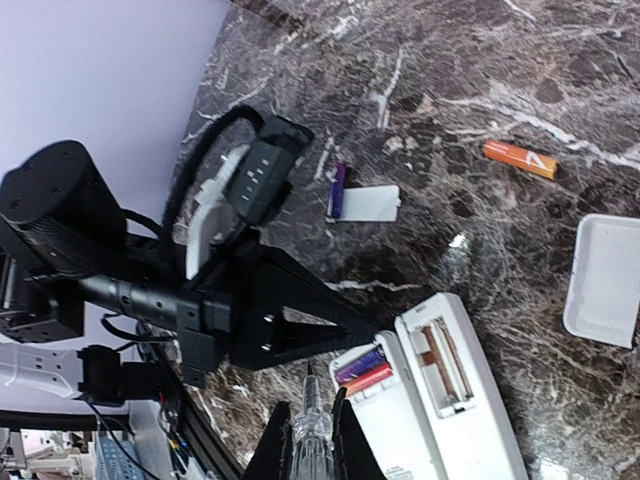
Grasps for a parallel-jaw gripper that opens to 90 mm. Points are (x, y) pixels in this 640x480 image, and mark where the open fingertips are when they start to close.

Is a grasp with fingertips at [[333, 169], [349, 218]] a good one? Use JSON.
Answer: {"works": false, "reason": "slips"}

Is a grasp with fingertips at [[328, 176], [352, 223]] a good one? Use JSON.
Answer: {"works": false, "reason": "slips"}

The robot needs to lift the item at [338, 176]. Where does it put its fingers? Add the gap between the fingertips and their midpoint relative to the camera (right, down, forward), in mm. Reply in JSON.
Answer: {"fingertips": [[321, 188], [363, 197]], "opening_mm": 46, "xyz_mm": [23, -36, 254]}

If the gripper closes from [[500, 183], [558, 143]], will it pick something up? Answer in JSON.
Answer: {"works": false, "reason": "slips"}

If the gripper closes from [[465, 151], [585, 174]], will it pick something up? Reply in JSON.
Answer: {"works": true}

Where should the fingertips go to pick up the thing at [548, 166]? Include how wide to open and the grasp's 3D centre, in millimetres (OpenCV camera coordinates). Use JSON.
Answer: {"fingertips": [[511, 188], [532, 135]], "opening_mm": 32, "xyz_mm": [112, -42, 155]}

